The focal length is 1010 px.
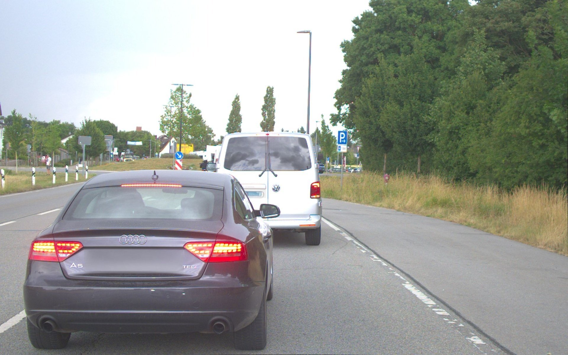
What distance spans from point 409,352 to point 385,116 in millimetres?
48939

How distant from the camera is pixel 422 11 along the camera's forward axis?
2794 inches

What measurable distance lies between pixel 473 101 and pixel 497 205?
14.5 metres

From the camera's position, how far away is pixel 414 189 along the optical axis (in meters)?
39.2

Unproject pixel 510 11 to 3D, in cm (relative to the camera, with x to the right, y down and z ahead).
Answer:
(1140, -806, 5060)

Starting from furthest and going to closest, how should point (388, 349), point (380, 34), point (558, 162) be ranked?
point (380, 34) → point (558, 162) → point (388, 349)

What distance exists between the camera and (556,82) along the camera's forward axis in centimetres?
3145

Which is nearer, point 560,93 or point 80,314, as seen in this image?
point 80,314

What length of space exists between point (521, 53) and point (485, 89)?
452 inches

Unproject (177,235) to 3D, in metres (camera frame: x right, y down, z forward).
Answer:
(-0.72, 0.42, 6.99)

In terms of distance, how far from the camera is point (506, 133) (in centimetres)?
3649

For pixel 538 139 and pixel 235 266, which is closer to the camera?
pixel 235 266

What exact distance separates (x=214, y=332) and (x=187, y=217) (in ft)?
2.68

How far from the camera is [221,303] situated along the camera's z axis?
23.0 feet

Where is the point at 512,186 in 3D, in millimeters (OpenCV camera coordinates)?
(7742, 411, 34119)

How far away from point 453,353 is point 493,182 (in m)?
28.0

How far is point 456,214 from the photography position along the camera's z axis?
98.9 ft

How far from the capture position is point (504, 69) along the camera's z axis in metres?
44.4

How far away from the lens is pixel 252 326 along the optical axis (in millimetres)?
7141

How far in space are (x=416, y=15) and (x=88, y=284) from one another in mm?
64281

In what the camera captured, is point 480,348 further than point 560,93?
No

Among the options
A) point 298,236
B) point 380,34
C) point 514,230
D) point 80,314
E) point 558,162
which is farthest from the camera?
point 380,34

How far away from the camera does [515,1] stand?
50.7 meters
